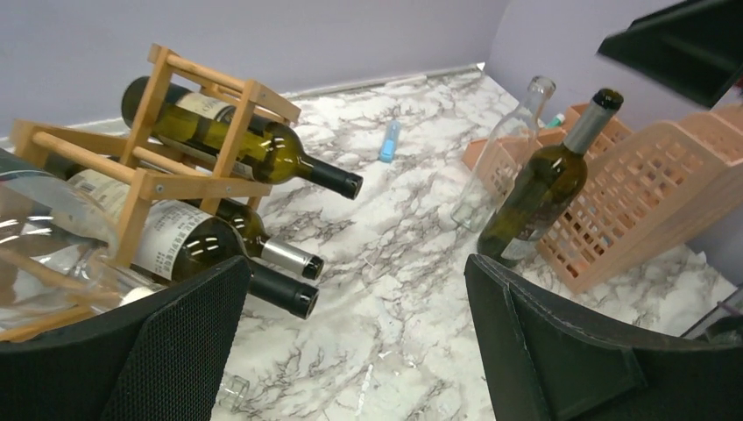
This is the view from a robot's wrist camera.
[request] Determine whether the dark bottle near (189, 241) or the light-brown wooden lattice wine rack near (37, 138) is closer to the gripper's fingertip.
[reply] dark bottle
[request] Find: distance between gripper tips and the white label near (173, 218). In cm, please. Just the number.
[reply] 24.2
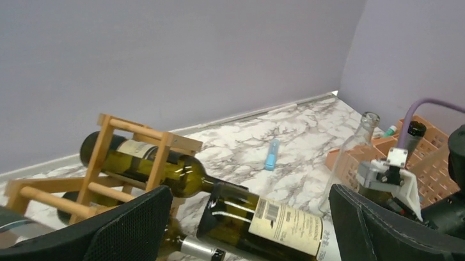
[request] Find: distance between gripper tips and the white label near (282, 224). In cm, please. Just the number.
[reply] 16.3
